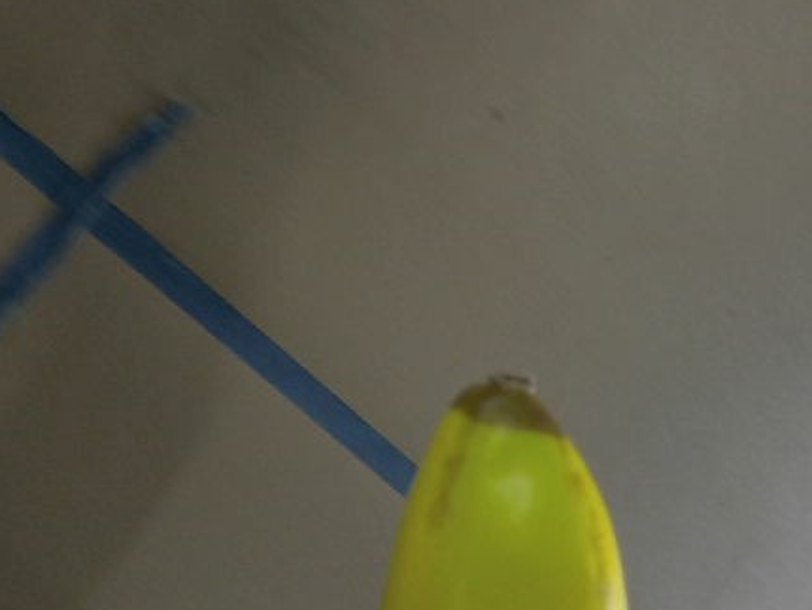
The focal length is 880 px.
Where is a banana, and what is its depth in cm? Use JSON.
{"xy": [505, 578], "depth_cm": 12.5}
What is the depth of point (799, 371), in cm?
33.9
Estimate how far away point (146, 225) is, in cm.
24.3
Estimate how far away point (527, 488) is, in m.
0.131
